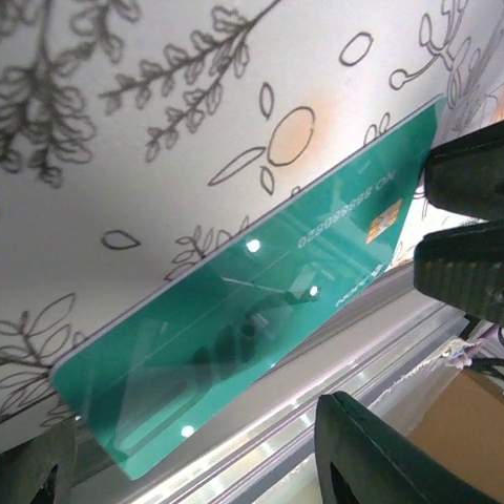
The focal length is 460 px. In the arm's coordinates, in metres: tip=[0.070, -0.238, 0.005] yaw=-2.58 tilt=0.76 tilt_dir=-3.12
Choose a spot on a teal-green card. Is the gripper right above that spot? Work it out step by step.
Teal-green card: at (166, 364)
Going straight down, the gripper lands at: (195, 412)
Gap right in the picture ≈ -0.005 m
Gap up in the picture ≈ 0.024 m
Picture right, in the arm's axes = (cos(yaw), sin(yaw)) = (cos(-2.58), sin(-2.58)) = (-0.846, -0.533)
Picture up, in the arm's axes = (-sin(yaw), cos(yaw)) = (0.533, -0.846)
Move = gap right × picture right + gap up × picture up = -0.005 × (-0.846, -0.533) + 0.024 × (0.533, -0.846) = (0.017, -0.018) m
Goal = tip + move = (0.070, -0.238) + (0.017, -0.018) = (0.087, -0.256) m
Length of the move = √(0.017² + (-0.018)²) = 0.025 m
Lined up (within 0.02 m)? 0.025 ≥ 0.02, so no
